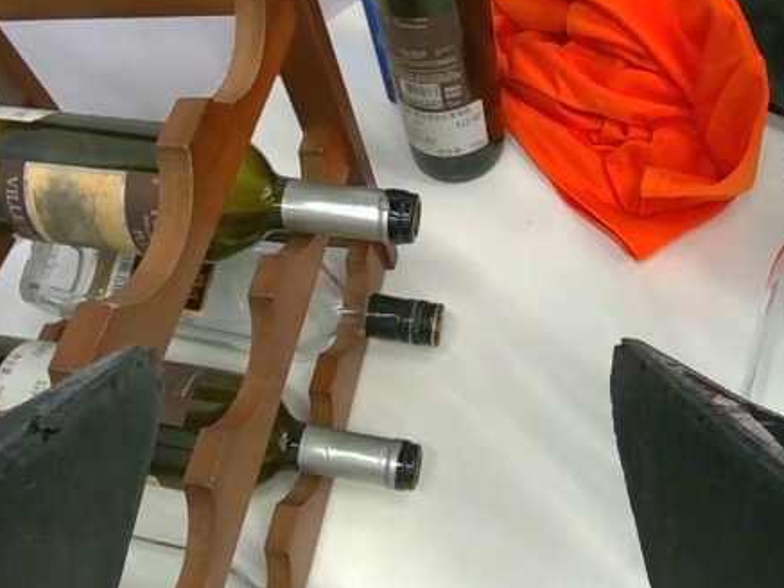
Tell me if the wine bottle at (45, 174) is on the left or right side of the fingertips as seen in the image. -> left
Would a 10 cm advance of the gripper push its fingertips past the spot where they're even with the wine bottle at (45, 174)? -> no
